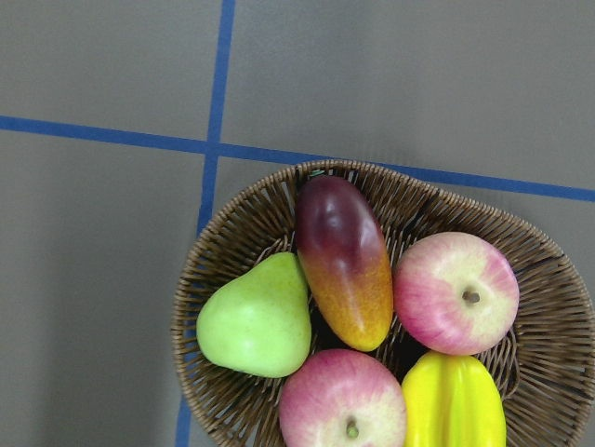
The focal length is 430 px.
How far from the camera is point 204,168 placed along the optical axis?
334 mm

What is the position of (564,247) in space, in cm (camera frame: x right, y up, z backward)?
(22.7, -2.2, -36.4)

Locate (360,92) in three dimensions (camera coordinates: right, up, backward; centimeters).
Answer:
(5.1, 10.4, -34.7)

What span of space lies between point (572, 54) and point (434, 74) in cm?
12.6

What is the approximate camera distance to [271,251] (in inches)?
13.04

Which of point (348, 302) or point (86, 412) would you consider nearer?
point (348, 302)

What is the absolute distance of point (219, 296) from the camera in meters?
0.278

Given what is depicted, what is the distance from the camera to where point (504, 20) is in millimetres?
362

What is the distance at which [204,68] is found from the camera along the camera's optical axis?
335mm

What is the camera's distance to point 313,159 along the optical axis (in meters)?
0.343

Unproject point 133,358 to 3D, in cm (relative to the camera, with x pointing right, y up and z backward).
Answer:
(-12.5, -10.4, -32.6)

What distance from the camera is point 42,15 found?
12.70 inches

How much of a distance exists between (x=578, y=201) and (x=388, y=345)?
0.677 feet

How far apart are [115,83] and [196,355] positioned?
0.212 m

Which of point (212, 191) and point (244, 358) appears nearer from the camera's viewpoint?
point (244, 358)

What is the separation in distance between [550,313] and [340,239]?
0.618ft

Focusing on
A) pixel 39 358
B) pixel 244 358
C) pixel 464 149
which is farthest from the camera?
pixel 464 149

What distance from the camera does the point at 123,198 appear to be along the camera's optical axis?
12.88 inches

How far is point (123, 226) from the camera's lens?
327 mm

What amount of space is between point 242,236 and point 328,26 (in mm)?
183

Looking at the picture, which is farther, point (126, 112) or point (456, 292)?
point (126, 112)

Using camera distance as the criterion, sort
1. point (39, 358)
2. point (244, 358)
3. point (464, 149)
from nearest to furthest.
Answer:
point (244, 358) → point (39, 358) → point (464, 149)

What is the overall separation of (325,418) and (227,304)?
0.093 m
